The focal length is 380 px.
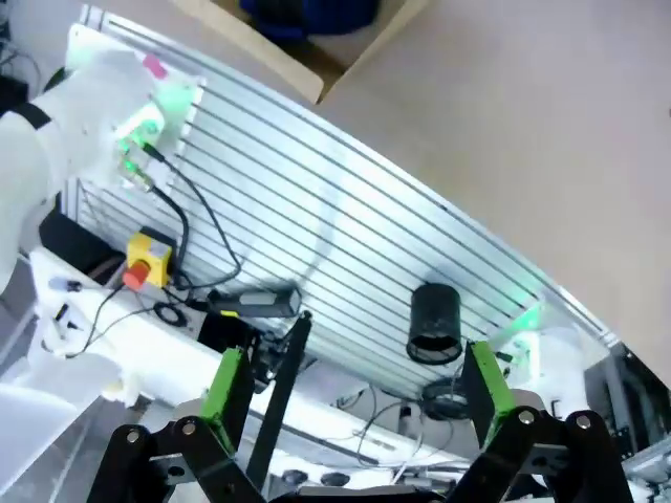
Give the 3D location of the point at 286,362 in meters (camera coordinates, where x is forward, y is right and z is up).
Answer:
(0.475, -0.063, -0.129)

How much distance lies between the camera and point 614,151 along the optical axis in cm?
24.9

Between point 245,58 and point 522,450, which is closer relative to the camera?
point 522,450

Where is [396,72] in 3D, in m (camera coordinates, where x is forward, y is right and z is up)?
(0.259, 0.045, 0.139)

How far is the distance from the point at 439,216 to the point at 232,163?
0.293 m

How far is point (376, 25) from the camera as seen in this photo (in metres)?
0.234

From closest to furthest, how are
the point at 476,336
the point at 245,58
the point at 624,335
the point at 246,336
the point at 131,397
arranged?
the point at 245,58 < the point at 624,335 < the point at 476,336 < the point at 246,336 < the point at 131,397

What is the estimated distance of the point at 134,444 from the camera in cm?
8.6

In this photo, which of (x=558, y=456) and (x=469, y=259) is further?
(x=469, y=259)

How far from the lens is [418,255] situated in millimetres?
550

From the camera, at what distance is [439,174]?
30.6 centimetres

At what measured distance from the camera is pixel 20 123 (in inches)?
10.83

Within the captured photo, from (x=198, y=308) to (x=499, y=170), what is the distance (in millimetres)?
587

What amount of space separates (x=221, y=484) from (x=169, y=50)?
19.44 inches

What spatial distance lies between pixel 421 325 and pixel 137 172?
0.458 m

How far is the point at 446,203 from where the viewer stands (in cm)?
49.4

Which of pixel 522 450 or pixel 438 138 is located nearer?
pixel 522 450

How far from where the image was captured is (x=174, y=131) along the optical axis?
478 mm

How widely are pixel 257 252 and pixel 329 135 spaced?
0.232 m

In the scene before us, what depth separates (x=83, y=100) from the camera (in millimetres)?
341

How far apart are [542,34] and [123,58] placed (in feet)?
1.566

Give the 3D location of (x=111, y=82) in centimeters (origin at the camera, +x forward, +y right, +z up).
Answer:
(38.0, -27.7, 22.0)

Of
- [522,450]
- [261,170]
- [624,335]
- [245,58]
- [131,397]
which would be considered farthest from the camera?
[131,397]
